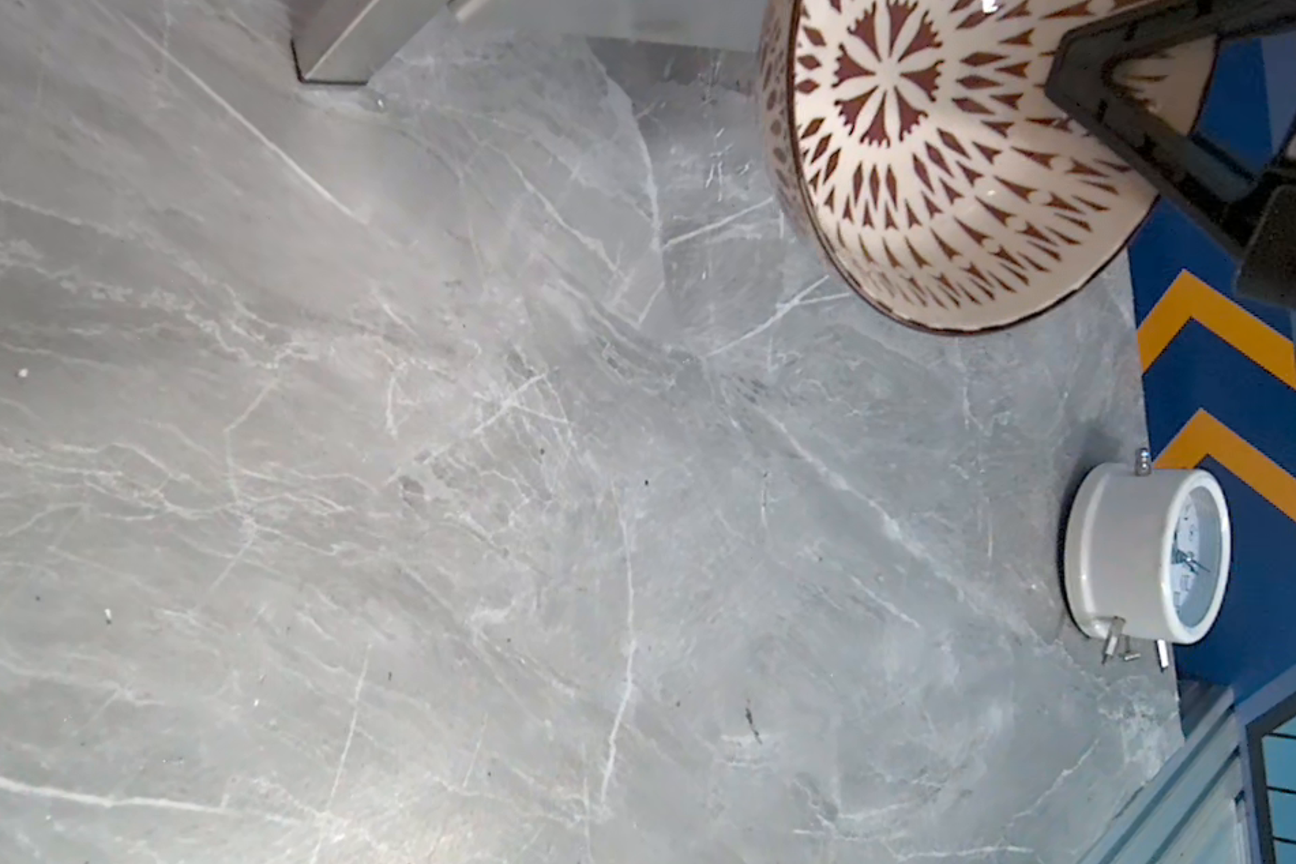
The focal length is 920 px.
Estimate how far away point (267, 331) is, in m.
0.229
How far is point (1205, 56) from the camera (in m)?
0.212
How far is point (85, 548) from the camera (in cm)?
20.4
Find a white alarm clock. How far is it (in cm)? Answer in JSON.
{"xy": [1148, 536], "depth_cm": 44.0}
